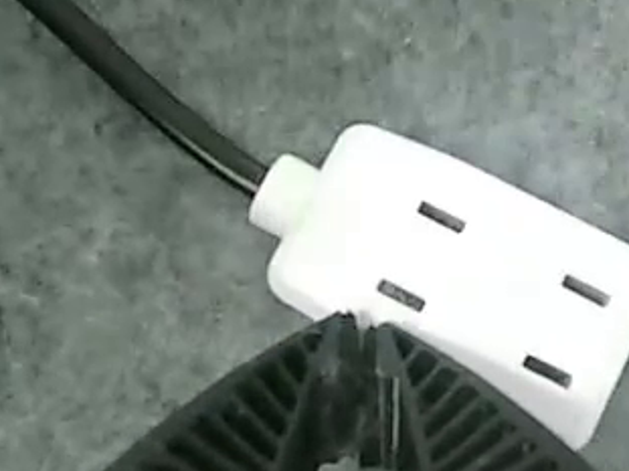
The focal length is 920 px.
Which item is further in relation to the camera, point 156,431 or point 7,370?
point 7,370

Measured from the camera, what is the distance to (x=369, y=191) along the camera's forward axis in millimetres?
135

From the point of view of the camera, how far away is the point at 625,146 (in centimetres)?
14.8

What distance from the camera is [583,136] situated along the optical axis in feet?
0.49

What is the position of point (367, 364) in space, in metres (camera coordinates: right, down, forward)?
(0.007, 0.017, 0.121)

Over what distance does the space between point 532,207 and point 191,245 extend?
0.173 feet

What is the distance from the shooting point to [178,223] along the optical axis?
5.70 inches

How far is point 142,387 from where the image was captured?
0.14 meters

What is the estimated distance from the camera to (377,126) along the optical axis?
14.7 centimetres

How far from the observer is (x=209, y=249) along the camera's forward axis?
0.475 feet

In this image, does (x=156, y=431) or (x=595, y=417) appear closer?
(x=156, y=431)

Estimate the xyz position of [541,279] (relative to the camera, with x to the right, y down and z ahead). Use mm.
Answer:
(33, 7, 132)

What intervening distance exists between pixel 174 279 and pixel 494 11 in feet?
0.22

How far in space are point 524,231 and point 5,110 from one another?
0.08 meters

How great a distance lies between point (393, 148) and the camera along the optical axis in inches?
5.35

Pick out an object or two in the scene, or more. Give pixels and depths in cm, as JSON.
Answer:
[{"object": "outlet block", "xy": [470, 281], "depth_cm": 13.3}]

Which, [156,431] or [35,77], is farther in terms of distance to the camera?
[35,77]

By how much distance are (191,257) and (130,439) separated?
1.12 inches
